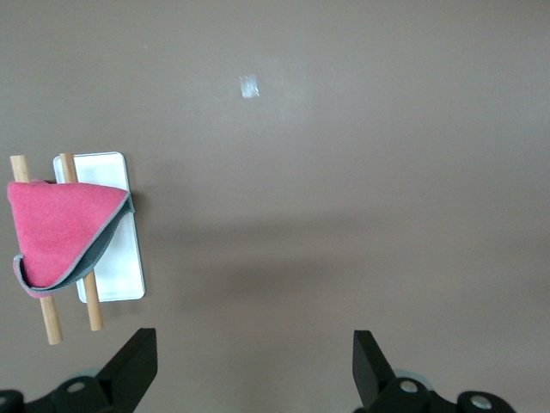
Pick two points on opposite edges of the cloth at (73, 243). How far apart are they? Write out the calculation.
Real span ≈ 12.3 cm
Endpoints: (68, 183), (77, 279)
Span in pixels = sqrt((77 - 68)^2 + (279 - 183)^2) = 96 px
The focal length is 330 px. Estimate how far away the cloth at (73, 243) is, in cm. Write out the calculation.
Distance from the camera = focal length * real span / span in pixels = 330 * 12.3 / 96 = 42.3 cm
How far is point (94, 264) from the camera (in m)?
0.445
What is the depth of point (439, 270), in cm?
56.7
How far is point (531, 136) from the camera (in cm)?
53.4
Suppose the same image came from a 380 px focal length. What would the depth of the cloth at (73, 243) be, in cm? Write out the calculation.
Distance from the camera = focal length * real span / span in pixels = 380 * 12.3 / 96 = 48.7 cm
